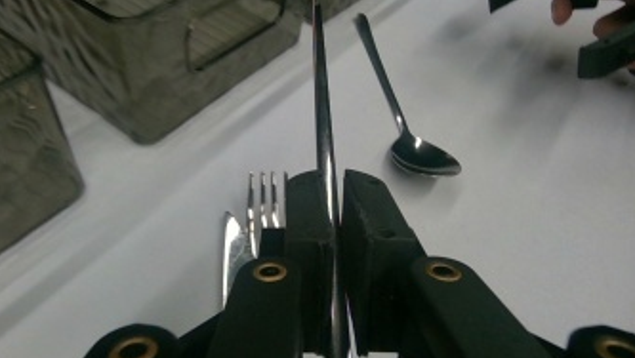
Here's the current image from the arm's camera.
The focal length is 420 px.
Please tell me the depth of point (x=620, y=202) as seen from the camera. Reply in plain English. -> From where the picture was taken, point (x=620, y=202) is about 269 mm away.
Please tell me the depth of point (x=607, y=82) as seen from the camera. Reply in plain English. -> From where the picture was taken, point (x=607, y=82) is about 354 mm away.
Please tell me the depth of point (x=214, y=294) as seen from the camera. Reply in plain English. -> From where the picture was taken, point (x=214, y=294) is about 181 mm away.
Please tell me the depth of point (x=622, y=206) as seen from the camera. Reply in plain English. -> From where the picture was taken, point (x=622, y=206) is about 267 mm away.
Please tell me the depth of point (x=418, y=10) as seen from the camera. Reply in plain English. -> From where the picture was taken, point (x=418, y=10) is about 370 mm away.
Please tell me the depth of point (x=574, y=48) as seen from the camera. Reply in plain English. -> From where the picture was taken, point (x=574, y=48) is about 380 mm away.
